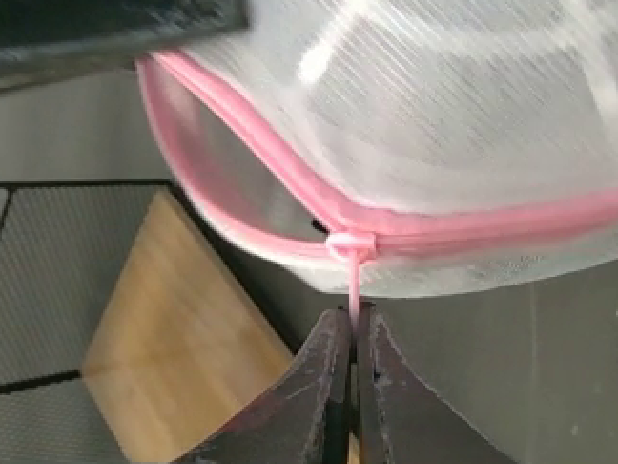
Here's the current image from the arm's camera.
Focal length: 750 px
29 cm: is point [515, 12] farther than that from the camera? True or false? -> False.
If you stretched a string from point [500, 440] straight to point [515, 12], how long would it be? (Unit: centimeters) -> 20 cm.
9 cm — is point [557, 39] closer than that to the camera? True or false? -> False.
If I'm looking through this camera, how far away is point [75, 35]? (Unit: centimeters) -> 15 cm.
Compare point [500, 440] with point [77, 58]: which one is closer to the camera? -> Point [77, 58].
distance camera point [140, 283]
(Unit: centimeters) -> 45 cm.
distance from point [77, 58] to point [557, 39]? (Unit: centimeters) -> 9 cm.
